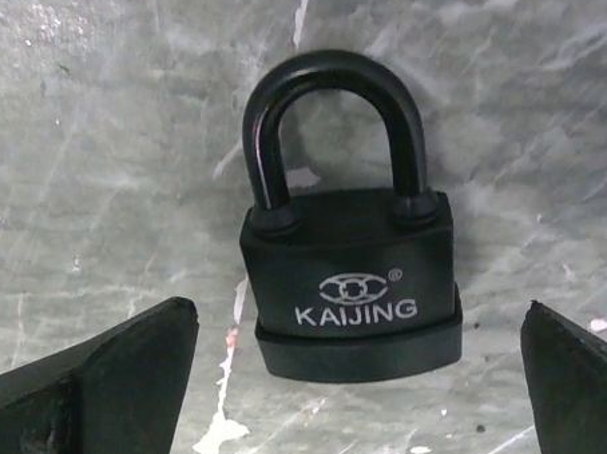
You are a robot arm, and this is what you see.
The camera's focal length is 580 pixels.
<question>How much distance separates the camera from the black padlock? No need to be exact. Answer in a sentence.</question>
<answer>In camera coordinates, the black padlock has a depth of 5 inches.</answer>
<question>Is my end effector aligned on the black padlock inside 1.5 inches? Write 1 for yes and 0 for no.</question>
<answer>1</answer>
